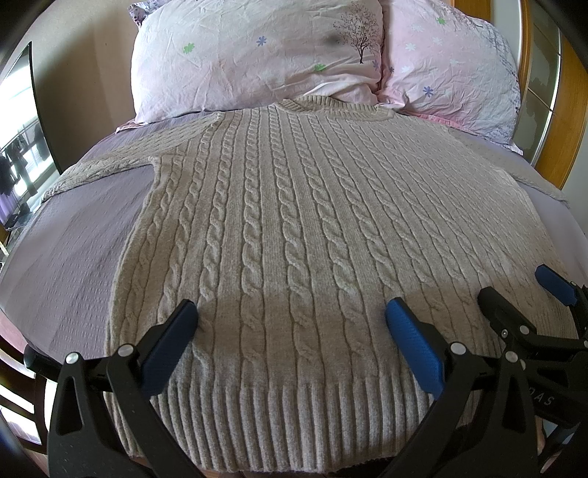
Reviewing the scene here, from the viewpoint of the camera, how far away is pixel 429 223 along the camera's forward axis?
0.161 m

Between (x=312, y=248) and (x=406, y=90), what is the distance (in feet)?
1.503

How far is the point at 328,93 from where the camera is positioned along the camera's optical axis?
0.358 m

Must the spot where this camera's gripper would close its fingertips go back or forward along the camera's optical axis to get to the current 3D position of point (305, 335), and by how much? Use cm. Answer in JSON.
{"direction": "back", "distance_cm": 2.4}

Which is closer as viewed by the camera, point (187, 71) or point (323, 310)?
point (323, 310)

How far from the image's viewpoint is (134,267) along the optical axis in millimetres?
124

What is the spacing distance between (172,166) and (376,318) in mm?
233

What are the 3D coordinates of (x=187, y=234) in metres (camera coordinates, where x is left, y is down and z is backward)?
(0.074, -0.003, -0.150)

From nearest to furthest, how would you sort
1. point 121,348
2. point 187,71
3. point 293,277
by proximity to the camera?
point 121,348 < point 293,277 < point 187,71

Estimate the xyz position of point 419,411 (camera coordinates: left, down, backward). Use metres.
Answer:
(-0.063, 0.085, -0.074)

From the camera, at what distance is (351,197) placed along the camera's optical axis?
17.8 cm

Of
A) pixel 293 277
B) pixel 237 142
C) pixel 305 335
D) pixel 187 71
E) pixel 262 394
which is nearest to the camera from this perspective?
pixel 262 394

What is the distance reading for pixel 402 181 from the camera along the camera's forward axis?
0.199 metres

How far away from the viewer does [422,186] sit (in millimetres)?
196

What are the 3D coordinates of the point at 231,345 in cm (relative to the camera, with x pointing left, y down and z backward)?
(3.0, 5.3, -10.2)

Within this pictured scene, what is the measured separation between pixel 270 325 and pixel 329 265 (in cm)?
5.1

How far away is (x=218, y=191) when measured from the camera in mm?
184

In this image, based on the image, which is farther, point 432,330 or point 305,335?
point 305,335

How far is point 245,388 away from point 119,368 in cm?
5.8

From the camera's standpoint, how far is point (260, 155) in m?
0.226

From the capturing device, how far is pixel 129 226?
0.545ft

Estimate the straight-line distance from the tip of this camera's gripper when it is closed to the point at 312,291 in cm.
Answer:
1.5

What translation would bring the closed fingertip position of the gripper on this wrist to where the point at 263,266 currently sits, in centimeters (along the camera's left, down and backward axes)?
(1.6, -1.9, -0.4)

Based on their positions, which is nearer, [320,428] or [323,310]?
[320,428]

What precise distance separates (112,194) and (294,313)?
0.252m

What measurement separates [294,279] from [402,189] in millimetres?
139

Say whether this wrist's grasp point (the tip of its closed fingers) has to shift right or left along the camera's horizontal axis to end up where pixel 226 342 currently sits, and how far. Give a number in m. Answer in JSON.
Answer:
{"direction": "left", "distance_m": 0.033}
